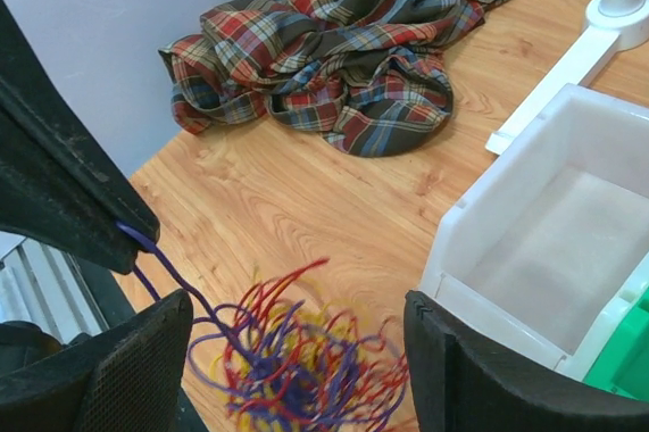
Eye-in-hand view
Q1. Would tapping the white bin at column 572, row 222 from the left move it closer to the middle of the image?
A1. No.

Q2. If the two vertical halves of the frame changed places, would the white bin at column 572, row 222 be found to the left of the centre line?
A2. Yes.

